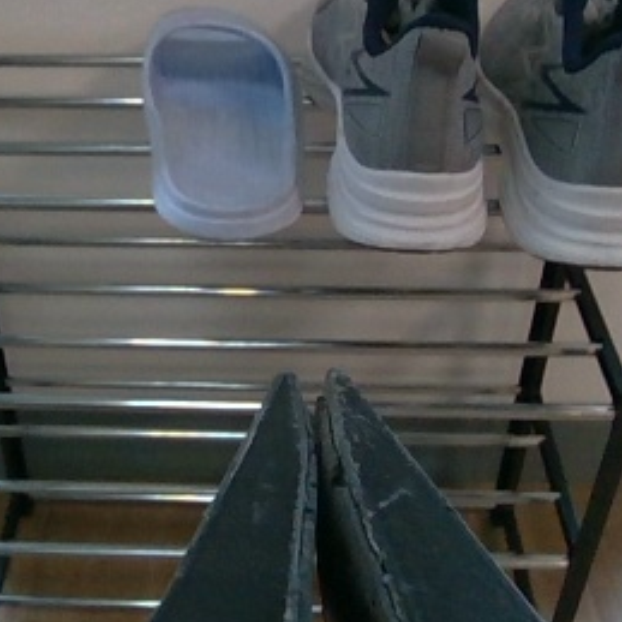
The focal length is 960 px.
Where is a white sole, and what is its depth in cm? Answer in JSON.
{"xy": [579, 224], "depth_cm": 45.2}
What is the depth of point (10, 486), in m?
0.78
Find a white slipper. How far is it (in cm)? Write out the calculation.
Location: (222, 97)
Edges: (149, 127), (296, 120)
Size in the image = √((296 − 149)² + (127 − 120)²) = 147 px
Physical size ≈ 8.6 cm
Depth = focal length × physical size ÷ size in the image = 960 × 8.6 ÷ 147 = 56.2 cm
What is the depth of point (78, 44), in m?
0.69
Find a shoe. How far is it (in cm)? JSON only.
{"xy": [584, 97], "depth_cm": 43.7}
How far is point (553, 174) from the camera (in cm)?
45.8
